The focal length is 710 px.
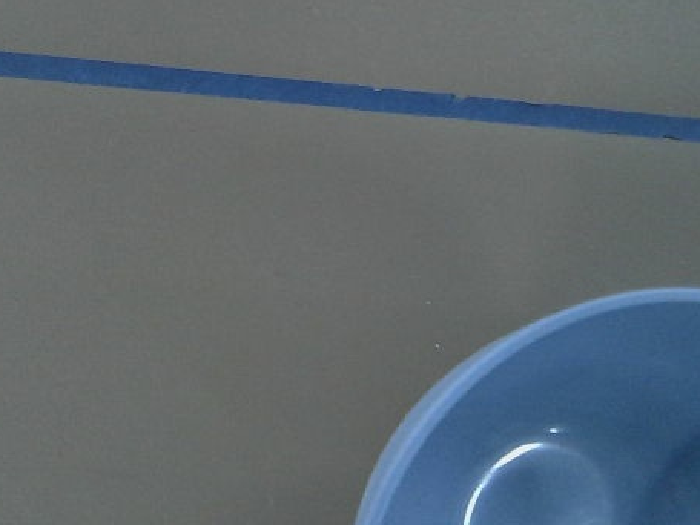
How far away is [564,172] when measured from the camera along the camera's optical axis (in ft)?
0.930

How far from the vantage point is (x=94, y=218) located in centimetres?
26.2

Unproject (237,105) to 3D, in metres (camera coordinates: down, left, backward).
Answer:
(-0.060, 0.043, -0.270)

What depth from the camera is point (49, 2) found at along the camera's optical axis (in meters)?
0.263

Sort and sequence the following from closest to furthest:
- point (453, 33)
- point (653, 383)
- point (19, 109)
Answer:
point (653, 383)
point (19, 109)
point (453, 33)

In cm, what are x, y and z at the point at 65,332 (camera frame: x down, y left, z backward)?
(2.6, 10.6, -26.0)

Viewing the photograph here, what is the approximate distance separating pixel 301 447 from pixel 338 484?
2.0cm

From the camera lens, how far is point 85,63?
0.263 m

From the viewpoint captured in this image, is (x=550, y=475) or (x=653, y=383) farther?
(x=550, y=475)

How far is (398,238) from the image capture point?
274mm

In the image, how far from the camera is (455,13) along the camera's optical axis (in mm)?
281

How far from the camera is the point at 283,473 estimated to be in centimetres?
26.6

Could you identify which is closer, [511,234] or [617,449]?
[617,449]

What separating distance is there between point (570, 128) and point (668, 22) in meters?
0.060

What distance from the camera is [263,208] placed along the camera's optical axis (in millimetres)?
269

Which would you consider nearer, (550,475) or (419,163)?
(550,475)

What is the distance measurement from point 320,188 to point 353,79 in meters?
0.044

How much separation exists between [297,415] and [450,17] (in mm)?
164

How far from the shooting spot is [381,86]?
10.87 inches

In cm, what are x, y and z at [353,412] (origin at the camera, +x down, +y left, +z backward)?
(5.6, -0.1, -27.0)

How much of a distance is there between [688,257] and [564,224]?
5.1 cm

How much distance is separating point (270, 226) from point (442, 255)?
6.7 cm

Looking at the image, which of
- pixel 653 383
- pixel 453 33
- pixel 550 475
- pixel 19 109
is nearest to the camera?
pixel 653 383
